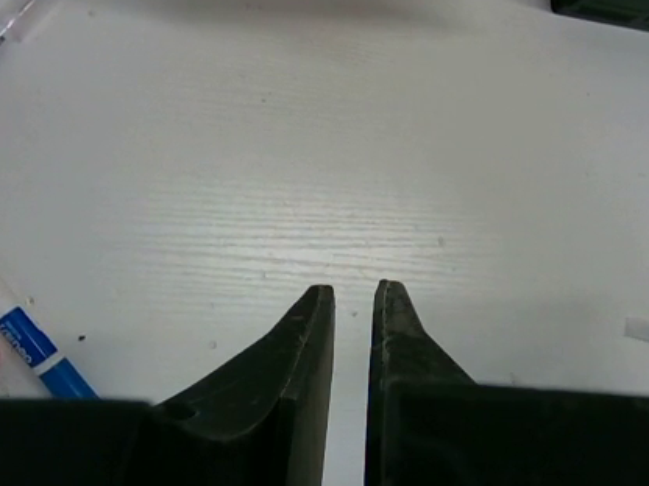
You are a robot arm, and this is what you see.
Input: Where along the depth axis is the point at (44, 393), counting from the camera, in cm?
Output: It's 29.9 centimeters away.
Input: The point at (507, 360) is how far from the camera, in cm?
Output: 40.5 centimeters from the camera.
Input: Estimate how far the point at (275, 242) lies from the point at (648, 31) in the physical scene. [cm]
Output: They're about 37.8 centimeters apart.
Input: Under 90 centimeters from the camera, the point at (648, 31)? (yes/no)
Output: yes
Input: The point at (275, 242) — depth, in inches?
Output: Around 13.9 inches.
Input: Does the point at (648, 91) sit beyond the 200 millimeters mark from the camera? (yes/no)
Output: yes
